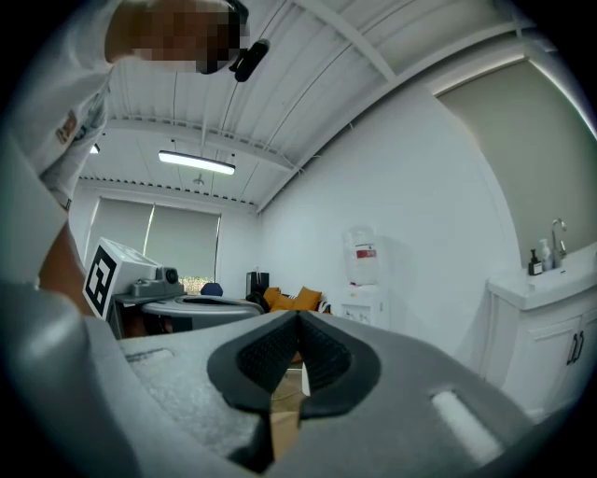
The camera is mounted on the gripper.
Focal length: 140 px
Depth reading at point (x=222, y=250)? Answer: approx. 3.23 m
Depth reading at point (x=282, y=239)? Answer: approx. 2.70 m
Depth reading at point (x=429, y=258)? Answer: approx. 0.79 m
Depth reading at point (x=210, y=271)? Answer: approx. 3.04 m
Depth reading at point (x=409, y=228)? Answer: approx. 0.94 m
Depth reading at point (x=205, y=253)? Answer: approx. 3.06 m
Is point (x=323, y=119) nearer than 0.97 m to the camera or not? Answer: nope
